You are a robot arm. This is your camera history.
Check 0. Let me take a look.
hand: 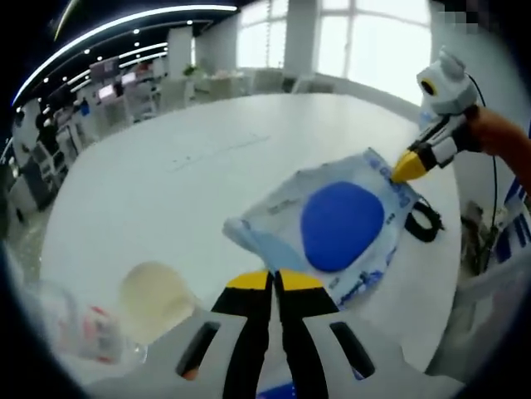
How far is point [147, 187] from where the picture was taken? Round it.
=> Close to 11 inches.
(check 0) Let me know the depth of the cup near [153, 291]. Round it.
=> I'd estimate 4 inches.
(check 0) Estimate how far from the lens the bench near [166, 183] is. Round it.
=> It's about 12 inches away.
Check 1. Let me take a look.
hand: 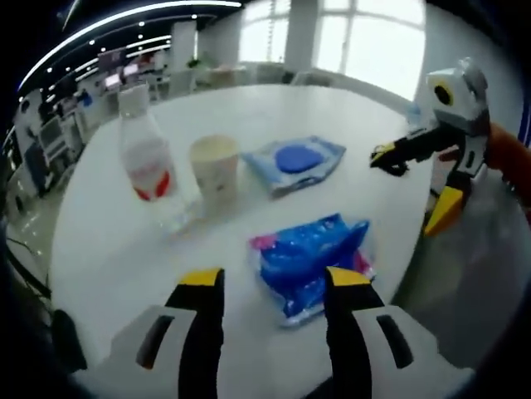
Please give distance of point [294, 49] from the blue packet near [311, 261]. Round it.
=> ~135 inches
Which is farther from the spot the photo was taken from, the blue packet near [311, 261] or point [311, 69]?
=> It's point [311, 69].
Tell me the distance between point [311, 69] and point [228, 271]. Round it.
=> Around 123 inches, point to point.
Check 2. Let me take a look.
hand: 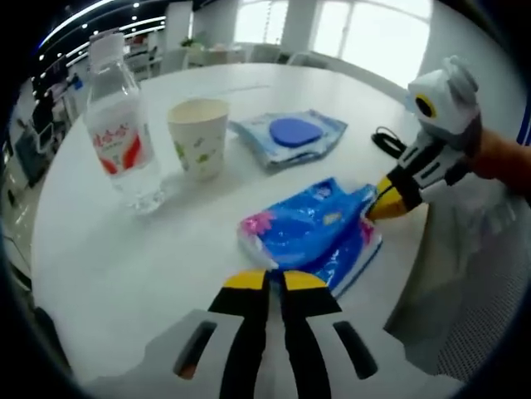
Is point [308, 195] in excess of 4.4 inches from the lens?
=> yes
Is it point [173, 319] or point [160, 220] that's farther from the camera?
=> That would be point [160, 220].
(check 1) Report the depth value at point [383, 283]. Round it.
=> Somewhere near 7 inches.
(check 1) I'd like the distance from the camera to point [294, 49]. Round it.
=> It's about 91 inches away.
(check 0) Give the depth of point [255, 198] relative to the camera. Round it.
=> Around 11 inches.
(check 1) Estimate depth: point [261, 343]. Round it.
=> About 5 inches.
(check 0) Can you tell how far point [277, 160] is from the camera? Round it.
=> Roughly 15 inches from the viewpoint.
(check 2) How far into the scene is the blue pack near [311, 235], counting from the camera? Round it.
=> Approximately 6 inches.
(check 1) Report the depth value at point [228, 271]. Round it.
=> 7 inches or so.
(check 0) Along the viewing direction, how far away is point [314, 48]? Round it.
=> Depth: 77 inches.
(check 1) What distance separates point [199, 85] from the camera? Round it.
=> It's roughly 113 inches from the lens.
